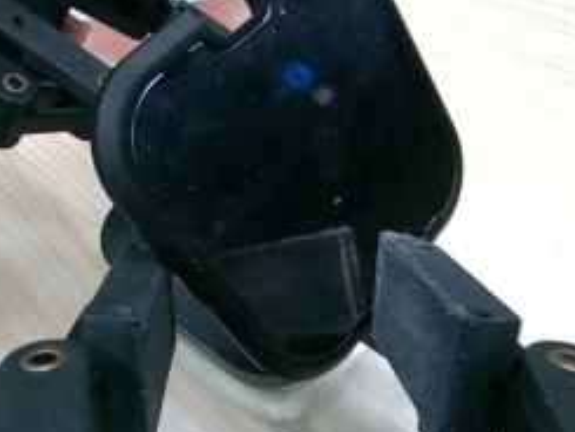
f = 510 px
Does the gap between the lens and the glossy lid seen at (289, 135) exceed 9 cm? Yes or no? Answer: yes
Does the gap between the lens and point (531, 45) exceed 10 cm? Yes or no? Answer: yes
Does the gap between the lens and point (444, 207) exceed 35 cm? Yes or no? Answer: no
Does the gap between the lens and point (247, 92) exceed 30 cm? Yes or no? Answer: no
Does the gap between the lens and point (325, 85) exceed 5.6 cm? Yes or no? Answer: yes
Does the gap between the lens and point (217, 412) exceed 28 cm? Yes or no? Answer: no
